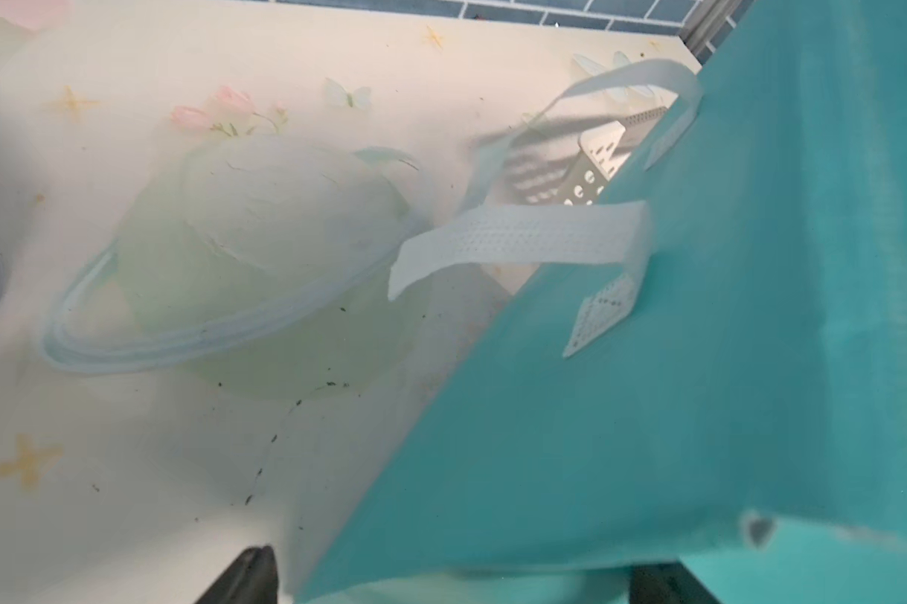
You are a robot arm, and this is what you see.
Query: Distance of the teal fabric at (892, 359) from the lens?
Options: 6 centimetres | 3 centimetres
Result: 6 centimetres
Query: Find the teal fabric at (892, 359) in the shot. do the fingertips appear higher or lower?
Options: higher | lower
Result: lower
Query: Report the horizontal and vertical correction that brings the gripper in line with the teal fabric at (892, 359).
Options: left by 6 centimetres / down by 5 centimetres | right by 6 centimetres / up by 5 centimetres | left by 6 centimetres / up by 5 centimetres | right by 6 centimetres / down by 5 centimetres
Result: right by 6 centimetres / up by 5 centimetres
